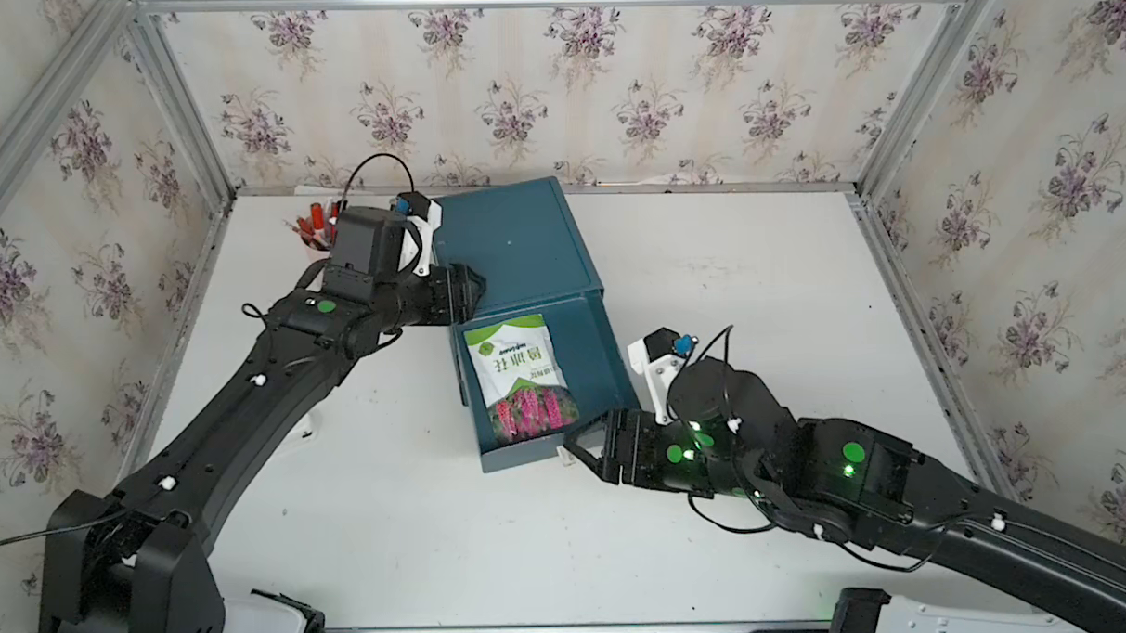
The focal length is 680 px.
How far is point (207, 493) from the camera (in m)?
0.441
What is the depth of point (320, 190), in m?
1.238
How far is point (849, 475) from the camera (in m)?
0.484
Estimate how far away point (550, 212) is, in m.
0.905
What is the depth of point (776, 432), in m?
0.512
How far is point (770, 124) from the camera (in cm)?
118.5
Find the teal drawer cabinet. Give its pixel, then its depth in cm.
(527, 244), 86.1 cm
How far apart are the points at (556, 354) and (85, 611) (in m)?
0.523
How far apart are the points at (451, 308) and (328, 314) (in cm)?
16.7
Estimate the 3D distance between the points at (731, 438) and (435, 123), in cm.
80.0
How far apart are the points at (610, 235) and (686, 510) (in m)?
0.503
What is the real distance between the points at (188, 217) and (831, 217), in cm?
112.2
